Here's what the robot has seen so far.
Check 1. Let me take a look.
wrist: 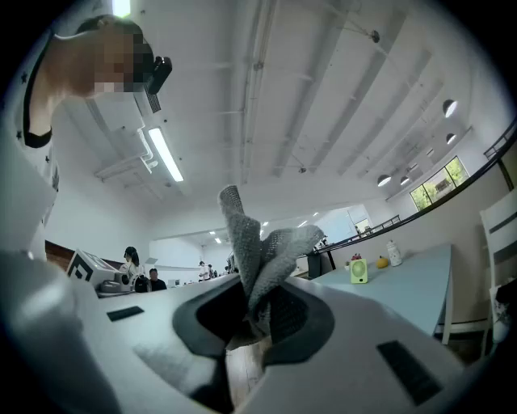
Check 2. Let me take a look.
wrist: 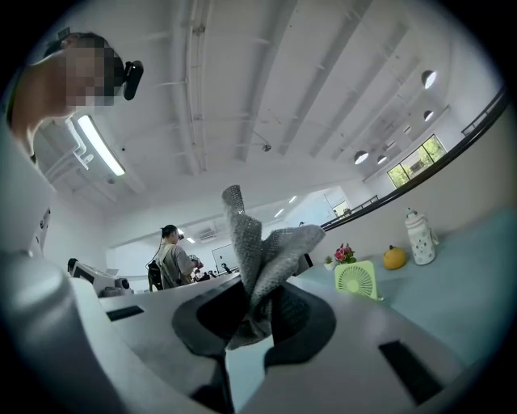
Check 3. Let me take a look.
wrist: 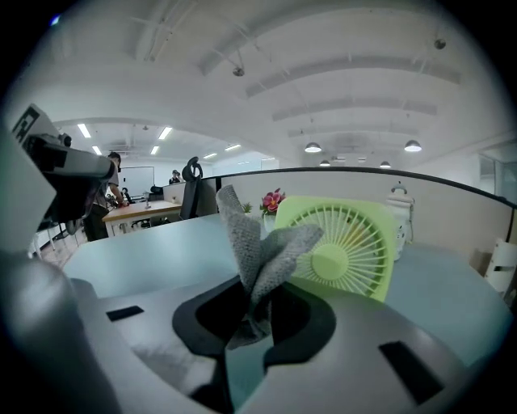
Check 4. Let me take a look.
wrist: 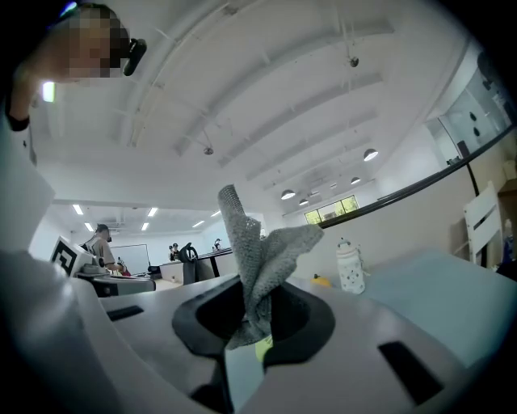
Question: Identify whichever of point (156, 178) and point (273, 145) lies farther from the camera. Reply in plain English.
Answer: It's point (273, 145).

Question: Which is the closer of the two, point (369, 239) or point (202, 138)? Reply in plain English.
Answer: Point (369, 239).

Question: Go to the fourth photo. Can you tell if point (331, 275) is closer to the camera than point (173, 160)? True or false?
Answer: true

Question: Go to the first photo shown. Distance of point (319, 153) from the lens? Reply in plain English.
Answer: 3.53 m or so.

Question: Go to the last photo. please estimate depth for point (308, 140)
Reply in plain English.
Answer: About 3.58 m from the camera.

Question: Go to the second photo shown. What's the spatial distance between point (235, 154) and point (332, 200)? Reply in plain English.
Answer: roughly 4.59 m

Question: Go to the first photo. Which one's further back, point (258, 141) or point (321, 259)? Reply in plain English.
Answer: Point (258, 141) is the more distant one.

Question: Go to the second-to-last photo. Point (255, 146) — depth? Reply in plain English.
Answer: Estimated at 3.52 m.

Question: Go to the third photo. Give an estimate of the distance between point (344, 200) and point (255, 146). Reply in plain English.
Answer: Roughly 3.96 m.

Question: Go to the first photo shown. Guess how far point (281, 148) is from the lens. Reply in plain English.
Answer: 3.00 m.

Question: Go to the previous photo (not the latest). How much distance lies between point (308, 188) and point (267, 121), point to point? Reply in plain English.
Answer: I get 4.27 m.

